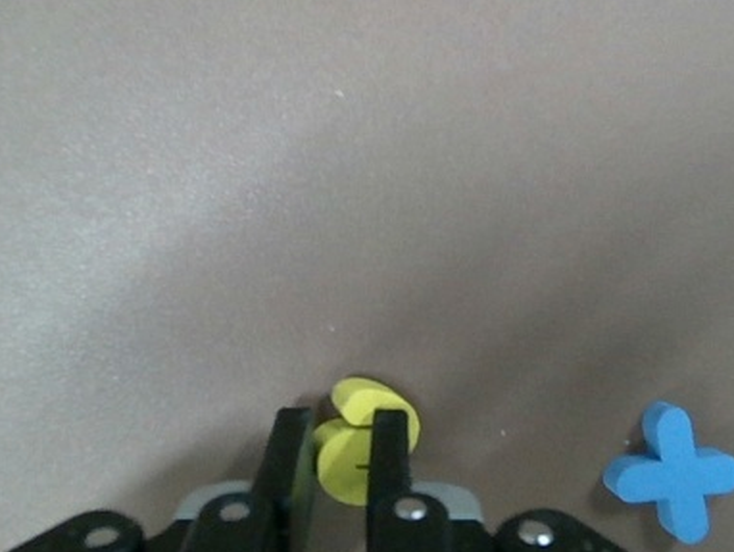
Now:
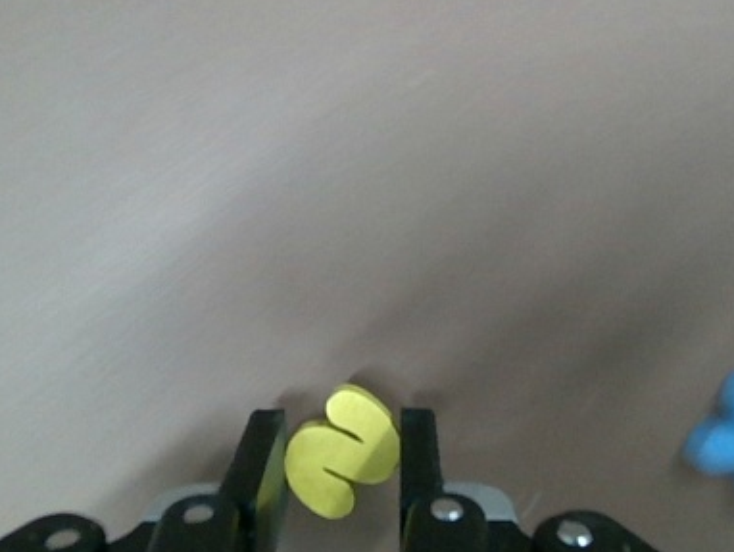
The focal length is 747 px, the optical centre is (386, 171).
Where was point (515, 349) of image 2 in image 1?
[435, 368]
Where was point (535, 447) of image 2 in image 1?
[450, 470]
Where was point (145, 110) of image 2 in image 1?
[61, 107]
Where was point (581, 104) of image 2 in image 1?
[513, 121]
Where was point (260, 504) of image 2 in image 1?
on the gripper
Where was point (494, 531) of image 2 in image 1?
on the gripper
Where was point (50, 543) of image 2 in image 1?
on the gripper
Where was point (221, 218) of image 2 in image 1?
[136, 221]
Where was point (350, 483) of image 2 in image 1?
hidden
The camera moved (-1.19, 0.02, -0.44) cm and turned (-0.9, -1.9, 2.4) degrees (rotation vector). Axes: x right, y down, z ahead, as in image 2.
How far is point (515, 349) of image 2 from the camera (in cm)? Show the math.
In image 1: (435, 368)
Lens distortion: small
Corrected for the turn = (435, 368) rotated by (0.9, 1.9, -2.4) degrees = (468, 353)
Shift in x = 468 - 515 = -47 px
Pixels from centre = 468 - 386 = 82 px
Depth = (focal length * move right - pixels from centre * move ahead) / shift = (747 * (-1.19) - 82 * (-0.44)) / (-47) = (-888.93 - (-36.08)) / (-47) = -852.85 / (-47) = 18.1 cm
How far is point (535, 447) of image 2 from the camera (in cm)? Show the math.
In image 1: (450, 470)
Lens distortion: small
Corrected for the turn = (450, 470) rotated by (0.9, 1.9, -2.4) degrees = (487, 454)
Shift in x = 487 - 535 = -48 px
Pixels from centre = 487 - 386 = 101 px
Depth = (focal length * move right - pixels from centre * move ahead) / shift = (747 * (-1.19) - 101 * (-0.44)) / (-48) = (-888.93 - (-44.44)) / (-48) = -844.49 / (-48) = 17.6 cm
